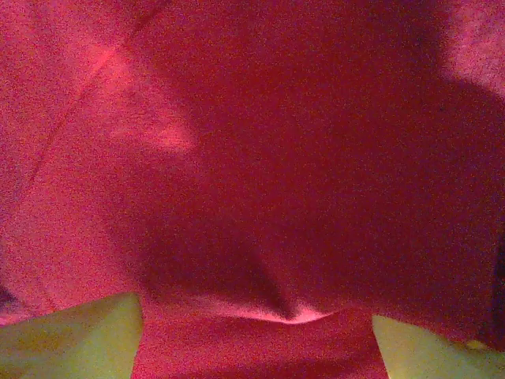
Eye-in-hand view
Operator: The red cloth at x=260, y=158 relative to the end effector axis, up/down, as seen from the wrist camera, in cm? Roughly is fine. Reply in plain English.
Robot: A correction of 4cm up.
